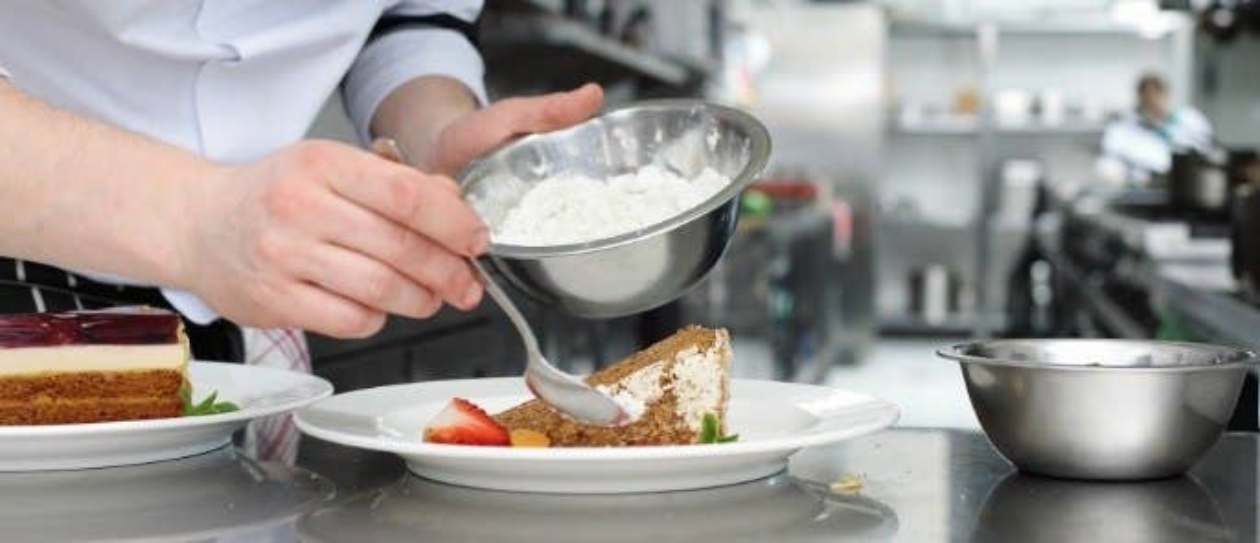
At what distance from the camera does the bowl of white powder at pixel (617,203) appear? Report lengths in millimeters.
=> 1302mm
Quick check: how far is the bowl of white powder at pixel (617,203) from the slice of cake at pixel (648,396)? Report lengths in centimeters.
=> 16.5cm
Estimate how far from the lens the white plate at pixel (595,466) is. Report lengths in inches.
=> 42.9in
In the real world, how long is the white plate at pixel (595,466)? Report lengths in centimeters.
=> 27.1cm
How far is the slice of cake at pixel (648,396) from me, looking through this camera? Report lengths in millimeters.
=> 1167mm
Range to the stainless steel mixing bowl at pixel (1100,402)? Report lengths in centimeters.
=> 114.2cm
